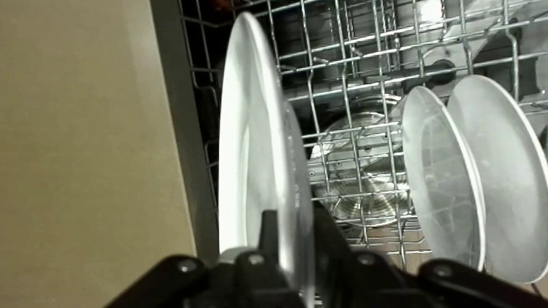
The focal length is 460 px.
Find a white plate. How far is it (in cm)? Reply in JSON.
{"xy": [490, 119], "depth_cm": 40.4}
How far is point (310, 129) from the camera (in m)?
0.593
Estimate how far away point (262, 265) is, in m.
0.125
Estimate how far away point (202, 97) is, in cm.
53.4
